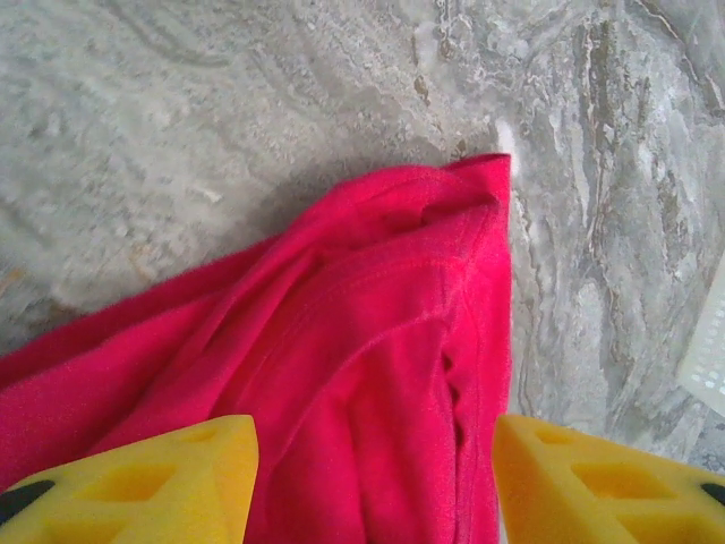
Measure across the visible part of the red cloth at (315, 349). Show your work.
True span ≈ 17.9 cm
Edges: (22, 349), (509, 349)
Span in the image = 509 − 22 = 487 px
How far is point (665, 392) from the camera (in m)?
0.492
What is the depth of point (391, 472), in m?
0.158
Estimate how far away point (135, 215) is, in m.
0.125
